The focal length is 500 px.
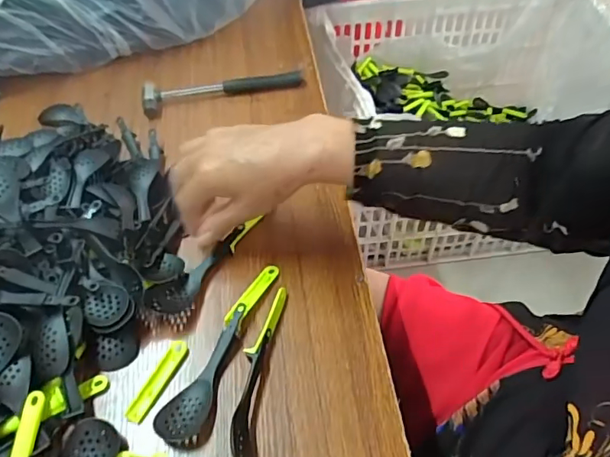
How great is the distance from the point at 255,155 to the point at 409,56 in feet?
3.846

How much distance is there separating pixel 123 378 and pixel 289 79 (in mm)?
437

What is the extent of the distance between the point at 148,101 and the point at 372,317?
40.7 centimetres

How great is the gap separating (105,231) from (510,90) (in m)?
1.515

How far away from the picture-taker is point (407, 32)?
1496 millimetres

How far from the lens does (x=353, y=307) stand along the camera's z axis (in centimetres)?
46.0

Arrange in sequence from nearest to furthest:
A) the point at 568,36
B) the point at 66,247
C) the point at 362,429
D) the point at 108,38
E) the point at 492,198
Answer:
1. the point at 362,429
2. the point at 492,198
3. the point at 66,247
4. the point at 108,38
5. the point at 568,36

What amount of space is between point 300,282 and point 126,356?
0.172 metres

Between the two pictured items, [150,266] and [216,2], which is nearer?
[150,266]

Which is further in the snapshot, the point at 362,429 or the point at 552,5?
the point at 552,5

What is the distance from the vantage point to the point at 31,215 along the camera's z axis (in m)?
0.462

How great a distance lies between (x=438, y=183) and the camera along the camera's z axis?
16.72 inches

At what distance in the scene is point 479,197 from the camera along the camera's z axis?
1.390 ft

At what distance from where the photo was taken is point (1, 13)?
2.116 ft

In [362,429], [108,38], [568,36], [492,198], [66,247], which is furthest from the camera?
[568,36]

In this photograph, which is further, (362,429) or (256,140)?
(256,140)

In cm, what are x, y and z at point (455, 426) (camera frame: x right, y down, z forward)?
(15.1, 19.9, 47.5)

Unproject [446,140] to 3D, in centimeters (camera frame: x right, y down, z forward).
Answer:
(11.7, -7.1, 41.9)

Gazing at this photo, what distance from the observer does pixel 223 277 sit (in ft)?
1.598

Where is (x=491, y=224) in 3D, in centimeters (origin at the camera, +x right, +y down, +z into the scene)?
(16.6, -0.3, 44.0)

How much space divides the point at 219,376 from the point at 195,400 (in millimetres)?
28

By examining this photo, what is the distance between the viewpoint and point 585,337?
0.335 m

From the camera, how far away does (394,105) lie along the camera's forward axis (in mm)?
1356
